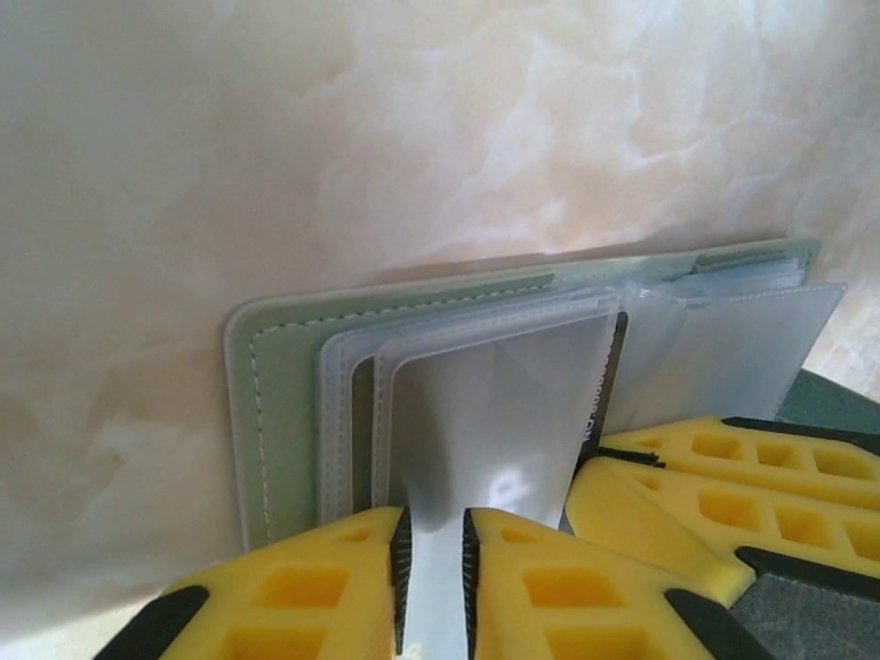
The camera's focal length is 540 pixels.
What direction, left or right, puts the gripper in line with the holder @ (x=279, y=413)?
Left, judging by the image.
